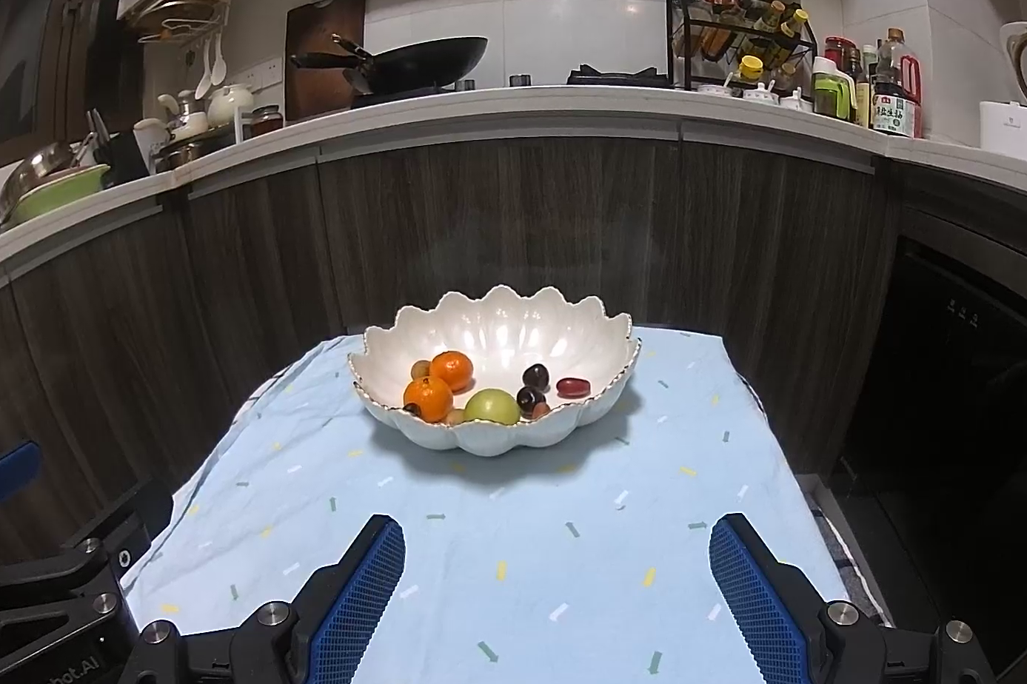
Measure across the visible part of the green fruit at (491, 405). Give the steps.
Actual span ≈ 4.4 cm
Edges: (467, 403), (519, 408)
Span in the image = √((519 - 467)² + (408 - 403)²) = 52 px
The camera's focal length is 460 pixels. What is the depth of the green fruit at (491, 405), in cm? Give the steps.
Depth = focal length · actual span / span in the image = 460 · 4.4 / 52 = 38.9 cm
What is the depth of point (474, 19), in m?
0.901
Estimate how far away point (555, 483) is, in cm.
35.9
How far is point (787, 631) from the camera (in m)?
0.068
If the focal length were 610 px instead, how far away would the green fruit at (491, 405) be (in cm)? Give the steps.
Depth = focal length · actual span / span in the image = 610 · 4.4 / 52 = 51.6 cm
